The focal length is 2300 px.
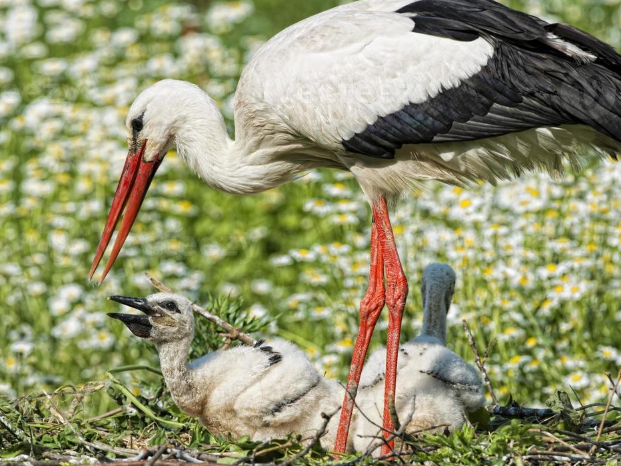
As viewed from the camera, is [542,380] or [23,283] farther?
[23,283]

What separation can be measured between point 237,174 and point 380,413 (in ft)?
4.17

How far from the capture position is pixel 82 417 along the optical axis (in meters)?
9.75

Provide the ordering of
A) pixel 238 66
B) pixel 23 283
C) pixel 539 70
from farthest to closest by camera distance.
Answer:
pixel 238 66 → pixel 23 283 → pixel 539 70

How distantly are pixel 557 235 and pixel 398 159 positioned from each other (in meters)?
3.06

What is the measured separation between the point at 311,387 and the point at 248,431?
0.31m

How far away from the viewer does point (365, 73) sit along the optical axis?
9.04 meters

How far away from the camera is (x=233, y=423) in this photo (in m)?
9.07

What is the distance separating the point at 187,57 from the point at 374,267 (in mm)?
8108

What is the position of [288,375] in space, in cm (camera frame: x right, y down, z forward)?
(-9, 56, 899)

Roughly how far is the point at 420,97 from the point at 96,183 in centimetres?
603

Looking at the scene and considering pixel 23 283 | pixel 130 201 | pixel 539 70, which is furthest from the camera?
pixel 23 283

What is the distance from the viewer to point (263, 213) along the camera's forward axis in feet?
53.7

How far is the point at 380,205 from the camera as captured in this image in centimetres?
976

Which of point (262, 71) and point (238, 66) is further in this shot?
point (238, 66)

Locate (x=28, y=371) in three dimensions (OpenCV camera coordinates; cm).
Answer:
(-151, 74, 1228)

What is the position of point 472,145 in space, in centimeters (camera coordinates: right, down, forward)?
(64, -35, 916)

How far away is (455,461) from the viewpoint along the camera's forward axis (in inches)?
295

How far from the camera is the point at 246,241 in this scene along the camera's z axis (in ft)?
51.0

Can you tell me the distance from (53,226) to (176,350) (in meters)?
5.51

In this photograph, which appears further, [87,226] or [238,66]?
[238,66]

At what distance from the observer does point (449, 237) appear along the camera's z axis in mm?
12544

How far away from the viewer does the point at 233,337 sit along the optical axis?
1000cm
